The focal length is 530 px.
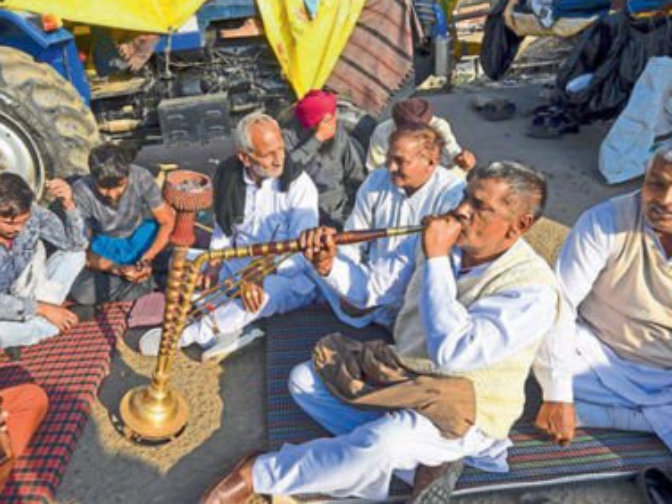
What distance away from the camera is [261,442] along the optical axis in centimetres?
240

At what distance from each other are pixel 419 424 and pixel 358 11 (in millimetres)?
3612

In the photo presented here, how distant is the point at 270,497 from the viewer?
214 cm

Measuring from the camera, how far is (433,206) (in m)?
2.67

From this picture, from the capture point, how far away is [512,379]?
75.8 inches

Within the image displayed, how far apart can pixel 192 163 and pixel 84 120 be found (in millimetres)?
2094

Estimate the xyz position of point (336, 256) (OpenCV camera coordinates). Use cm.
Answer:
(0, 1, 254)

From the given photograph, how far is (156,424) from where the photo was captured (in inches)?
88.6

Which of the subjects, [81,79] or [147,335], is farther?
[81,79]

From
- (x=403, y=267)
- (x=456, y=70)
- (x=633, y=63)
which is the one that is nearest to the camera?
(x=403, y=267)

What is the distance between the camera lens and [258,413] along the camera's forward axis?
2546 millimetres

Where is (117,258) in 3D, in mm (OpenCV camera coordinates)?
(-1395, 37, 3291)

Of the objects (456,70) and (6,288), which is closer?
(6,288)

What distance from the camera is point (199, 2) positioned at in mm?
3770

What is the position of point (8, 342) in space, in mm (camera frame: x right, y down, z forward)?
(-1776, 486, 2786)

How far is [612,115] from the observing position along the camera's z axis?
5940 mm

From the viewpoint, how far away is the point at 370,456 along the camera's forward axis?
190 centimetres

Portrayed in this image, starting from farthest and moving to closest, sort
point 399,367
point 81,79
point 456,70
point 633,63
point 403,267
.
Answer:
point 456,70
point 633,63
point 81,79
point 403,267
point 399,367

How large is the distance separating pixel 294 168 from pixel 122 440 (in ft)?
5.32

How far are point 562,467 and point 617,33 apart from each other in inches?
204

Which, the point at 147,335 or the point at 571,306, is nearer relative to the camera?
the point at 571,306

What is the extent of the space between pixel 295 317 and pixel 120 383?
1011mm

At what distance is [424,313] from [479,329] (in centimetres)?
17
